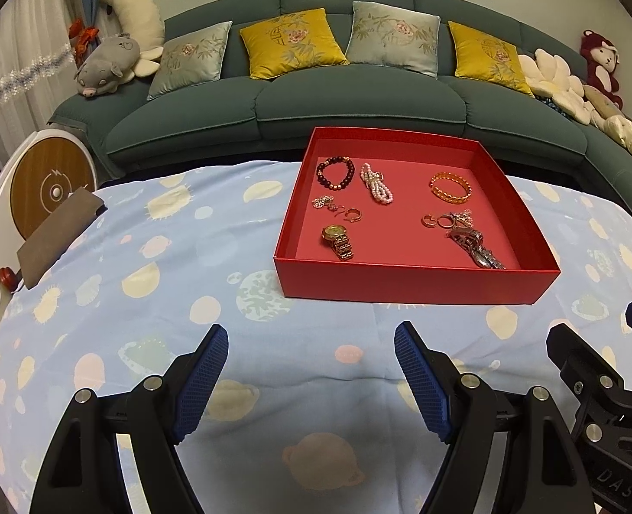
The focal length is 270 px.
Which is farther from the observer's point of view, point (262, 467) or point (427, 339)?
point (427, 339)

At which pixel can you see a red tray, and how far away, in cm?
(406, 282), 18.5 cm

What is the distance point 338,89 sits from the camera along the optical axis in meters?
0.733

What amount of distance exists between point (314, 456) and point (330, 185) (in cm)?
27.5

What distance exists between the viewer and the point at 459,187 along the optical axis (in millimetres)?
311

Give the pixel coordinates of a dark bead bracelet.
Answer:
[335, 172]

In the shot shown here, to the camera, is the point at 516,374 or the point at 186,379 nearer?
the point at 186,379

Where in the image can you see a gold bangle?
(451,187)

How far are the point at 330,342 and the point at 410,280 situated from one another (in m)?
0.074

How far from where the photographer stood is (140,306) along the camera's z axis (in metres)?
0.215

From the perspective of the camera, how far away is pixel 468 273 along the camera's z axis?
168 millimetres

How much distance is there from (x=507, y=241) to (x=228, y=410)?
1.025 ft

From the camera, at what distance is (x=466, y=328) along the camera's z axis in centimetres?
18.6

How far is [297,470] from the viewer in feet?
0.423

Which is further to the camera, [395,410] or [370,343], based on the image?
[370,343]

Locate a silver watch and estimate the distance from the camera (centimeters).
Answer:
(478, 245), 22.8 centimeters

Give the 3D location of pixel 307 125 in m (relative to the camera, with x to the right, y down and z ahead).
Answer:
(-0.025, -0.410, 0.768)

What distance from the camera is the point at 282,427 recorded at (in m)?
0.149

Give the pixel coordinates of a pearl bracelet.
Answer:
(376, 188)

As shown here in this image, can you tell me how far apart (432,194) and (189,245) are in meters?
0.288

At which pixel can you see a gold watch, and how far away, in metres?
[338, 241], 0.235 metres

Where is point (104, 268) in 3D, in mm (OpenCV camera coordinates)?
(-259, 13, 253)

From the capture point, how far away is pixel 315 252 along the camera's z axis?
249 millimetres
